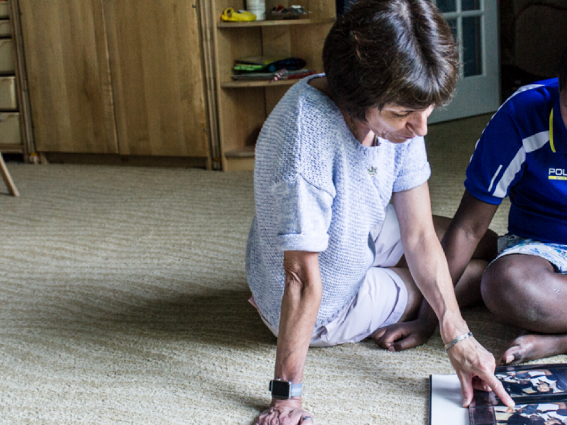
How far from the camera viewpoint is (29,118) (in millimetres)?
3712

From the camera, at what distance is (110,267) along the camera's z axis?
2.02m

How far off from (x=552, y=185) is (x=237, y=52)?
215cm

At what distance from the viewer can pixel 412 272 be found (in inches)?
46.1

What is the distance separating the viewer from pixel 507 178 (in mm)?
1307

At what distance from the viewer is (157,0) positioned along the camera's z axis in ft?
10.5

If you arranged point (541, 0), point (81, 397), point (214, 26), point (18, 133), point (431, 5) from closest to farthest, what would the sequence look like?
point (431, 5), point (81, 397), point (214, 26), point (18, 133), point (541, 0)

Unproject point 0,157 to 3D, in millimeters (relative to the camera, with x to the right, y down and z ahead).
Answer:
(-964, -189, 2962)

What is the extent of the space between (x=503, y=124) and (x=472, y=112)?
299cm

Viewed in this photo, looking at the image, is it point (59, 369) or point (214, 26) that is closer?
point (59, 369)

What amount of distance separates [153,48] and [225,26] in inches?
12.2

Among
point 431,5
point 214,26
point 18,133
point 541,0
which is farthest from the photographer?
point 541,0

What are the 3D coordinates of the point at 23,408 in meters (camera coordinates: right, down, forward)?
(-0.39, 0.30, 1.29)

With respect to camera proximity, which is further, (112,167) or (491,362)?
(112,167)

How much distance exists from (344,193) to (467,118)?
3.19m

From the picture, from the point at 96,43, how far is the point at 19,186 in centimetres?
65

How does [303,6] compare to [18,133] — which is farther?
[18,133]

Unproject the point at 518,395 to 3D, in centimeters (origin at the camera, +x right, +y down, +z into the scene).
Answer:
(32, 25, 109)

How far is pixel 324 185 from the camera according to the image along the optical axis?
104 centimetres

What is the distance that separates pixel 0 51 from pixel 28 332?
2353 millimetres

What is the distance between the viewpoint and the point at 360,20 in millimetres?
903

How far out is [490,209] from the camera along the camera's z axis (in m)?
1.33

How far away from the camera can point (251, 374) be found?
1.34 metres
